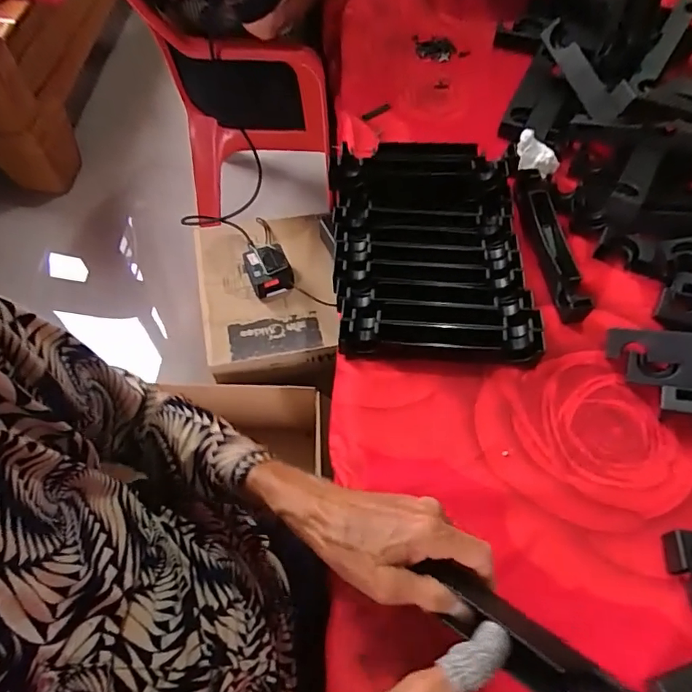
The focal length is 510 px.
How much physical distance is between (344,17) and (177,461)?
2.424 ft

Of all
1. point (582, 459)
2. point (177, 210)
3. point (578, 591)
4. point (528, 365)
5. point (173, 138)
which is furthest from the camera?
point (177, 210)

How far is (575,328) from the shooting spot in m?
0.526

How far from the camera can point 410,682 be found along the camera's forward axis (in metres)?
0.288

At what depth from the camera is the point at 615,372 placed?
0.498 metres

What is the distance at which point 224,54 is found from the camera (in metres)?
0.735

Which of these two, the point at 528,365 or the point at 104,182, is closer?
the point at 528,365

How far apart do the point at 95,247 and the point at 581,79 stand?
5.236 ft

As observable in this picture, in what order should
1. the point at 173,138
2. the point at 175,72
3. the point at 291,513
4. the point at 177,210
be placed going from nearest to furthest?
1. the point at 291,513
2. the point at 175,72
3. the point at 173,138
4. the point at 177,210

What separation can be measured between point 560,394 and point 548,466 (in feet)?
0.249

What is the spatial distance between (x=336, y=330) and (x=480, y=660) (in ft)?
2.058

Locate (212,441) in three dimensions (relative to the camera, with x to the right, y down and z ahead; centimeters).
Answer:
(-10.7, 7.6, 40.6)

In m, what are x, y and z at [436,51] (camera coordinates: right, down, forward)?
(0.139, -0.453, 0.780)

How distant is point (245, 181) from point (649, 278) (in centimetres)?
102.0

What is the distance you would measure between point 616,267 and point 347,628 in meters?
0.465

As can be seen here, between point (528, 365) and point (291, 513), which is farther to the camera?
point (528, 365)

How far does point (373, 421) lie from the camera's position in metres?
0.474

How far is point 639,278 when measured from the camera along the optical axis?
55.8cm

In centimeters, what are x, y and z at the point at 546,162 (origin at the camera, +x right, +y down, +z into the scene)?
(23.7, -21.7, 59.9)

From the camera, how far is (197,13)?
740mm

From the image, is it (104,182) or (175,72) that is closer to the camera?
(175,72)

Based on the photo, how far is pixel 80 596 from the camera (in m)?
0.279

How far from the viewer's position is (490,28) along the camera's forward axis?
2.570 feet
